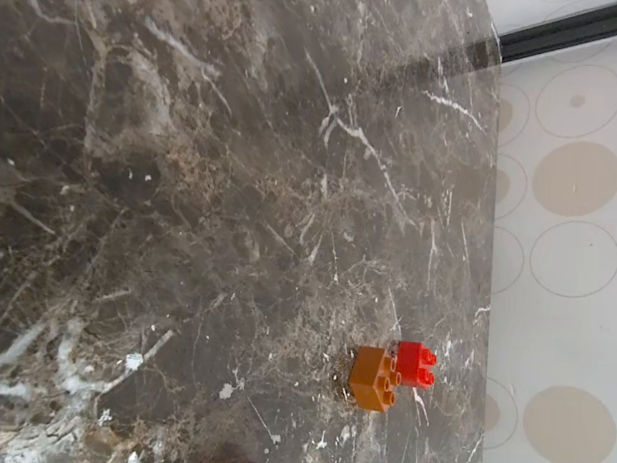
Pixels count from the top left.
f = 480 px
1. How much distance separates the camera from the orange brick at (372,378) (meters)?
Its depth is about 0.343 m.
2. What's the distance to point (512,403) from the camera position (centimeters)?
Roughly 77.9 cm from the viewpoint.
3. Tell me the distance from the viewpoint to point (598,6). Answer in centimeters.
Point (598,6) sits about 83.5 cm away.
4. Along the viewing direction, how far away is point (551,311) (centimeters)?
The camera is 78.8 cm from point (551,311).
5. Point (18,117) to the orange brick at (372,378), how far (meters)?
My estimate is 0.275 m.
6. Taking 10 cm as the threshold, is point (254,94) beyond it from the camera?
Yes.
